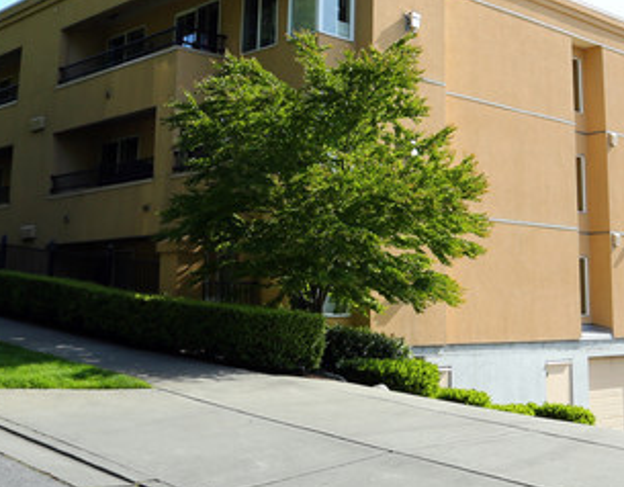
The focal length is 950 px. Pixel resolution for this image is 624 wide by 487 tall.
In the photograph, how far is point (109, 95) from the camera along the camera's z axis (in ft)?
75.0

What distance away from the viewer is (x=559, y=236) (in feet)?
81.3

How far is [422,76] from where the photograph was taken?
1855 cm

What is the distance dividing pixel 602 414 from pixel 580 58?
10098mm

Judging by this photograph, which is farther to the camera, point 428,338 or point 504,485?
point 428,338

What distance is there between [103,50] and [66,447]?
18963 mm

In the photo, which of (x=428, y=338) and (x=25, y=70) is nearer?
(x=428, y=338)

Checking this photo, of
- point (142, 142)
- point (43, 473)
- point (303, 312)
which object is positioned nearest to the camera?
point (43, 473)

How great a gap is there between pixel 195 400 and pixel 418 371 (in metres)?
5.36

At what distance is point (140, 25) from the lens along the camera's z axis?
25.2m

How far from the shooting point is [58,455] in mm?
9144

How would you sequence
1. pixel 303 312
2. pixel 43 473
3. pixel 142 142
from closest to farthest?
1. pixel 43 473
2. pixel 303 312
3. pixel 142 142

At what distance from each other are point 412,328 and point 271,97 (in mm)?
6412

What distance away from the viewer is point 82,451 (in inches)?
365

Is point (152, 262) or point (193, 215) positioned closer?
point (193, 215)

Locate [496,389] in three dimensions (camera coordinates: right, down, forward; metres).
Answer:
(4.27, 3.36, 22.55)

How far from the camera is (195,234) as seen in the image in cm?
1651

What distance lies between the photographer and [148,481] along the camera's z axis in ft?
27.6

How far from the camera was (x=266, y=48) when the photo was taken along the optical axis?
67.6 ft

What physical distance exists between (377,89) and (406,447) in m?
7.74

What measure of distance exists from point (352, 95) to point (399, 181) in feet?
5.80

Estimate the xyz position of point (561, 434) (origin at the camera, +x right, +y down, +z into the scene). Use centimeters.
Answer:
(274, 208, 1075)

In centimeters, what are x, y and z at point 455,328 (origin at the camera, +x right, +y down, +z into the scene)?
(323, 189, 2176)
